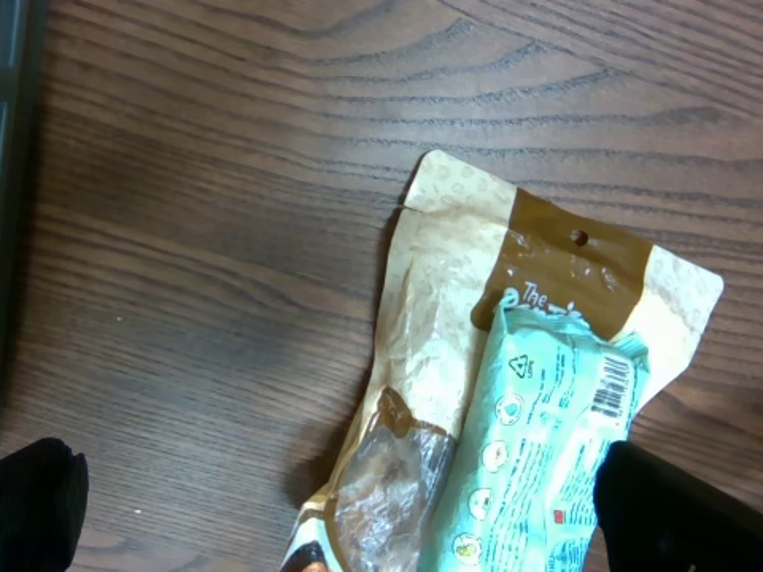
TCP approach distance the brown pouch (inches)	5.1
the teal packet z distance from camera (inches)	8.0
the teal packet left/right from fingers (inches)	right by 3.8
